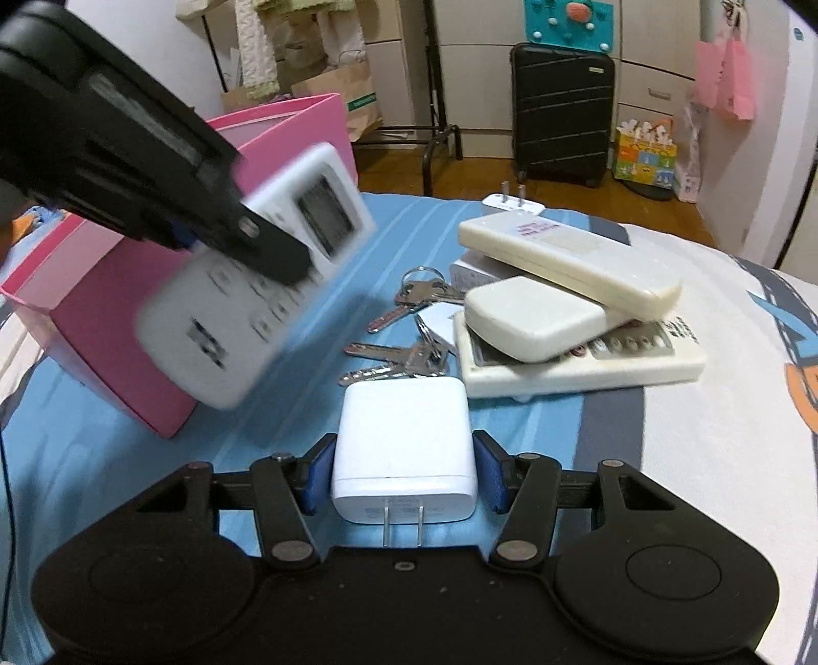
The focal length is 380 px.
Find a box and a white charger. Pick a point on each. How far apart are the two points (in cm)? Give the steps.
Box: pixel (103, 317), depth ≈ 13.7 cm
White charger: pixel (403, 439), depth ≈ 12.8 cm
Gap in the image plane ≈ 14.9 cm
Depth gap = 13.7 − 12.8 = 0.9 cm
Straight-line distance = √(gap in the image plane² + depth gap²) = √(14.9² + 0.9²) = 14.9 cm
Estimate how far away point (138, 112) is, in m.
0.058
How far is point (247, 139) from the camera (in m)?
0.342
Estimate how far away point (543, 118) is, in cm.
107.4
